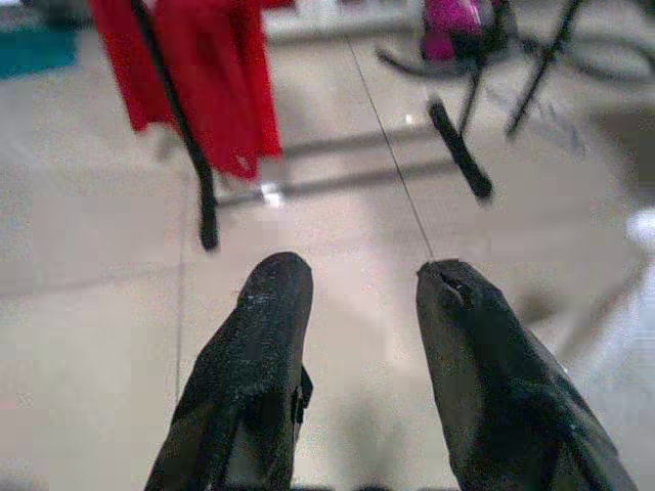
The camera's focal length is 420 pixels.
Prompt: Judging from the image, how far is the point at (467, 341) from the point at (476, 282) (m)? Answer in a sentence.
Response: In the real scene, the point at (467, 341) and the point at (476, 282) are separated by 0.015 m, point to point.

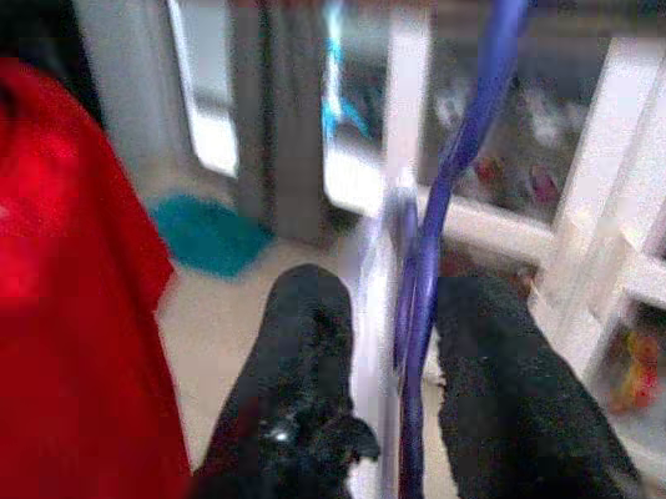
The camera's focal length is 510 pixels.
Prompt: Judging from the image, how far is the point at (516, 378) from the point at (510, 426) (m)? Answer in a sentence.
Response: In the real scene, the point at (516, 378) and the point at (510, 426) are separated by 0.006 m, point to point.

